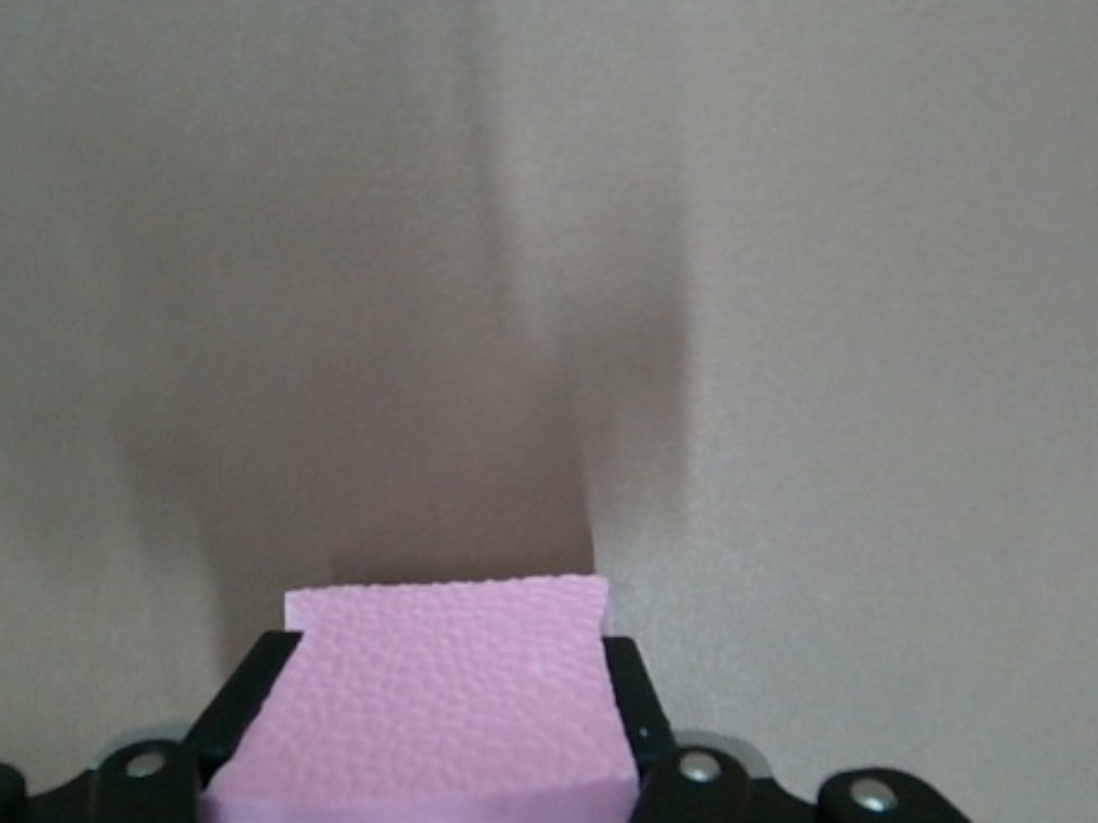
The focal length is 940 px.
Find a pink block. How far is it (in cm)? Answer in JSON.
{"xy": [430, 775], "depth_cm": 11.8}
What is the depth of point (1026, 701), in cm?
18.7
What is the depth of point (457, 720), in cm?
12.9
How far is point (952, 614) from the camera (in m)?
0.182
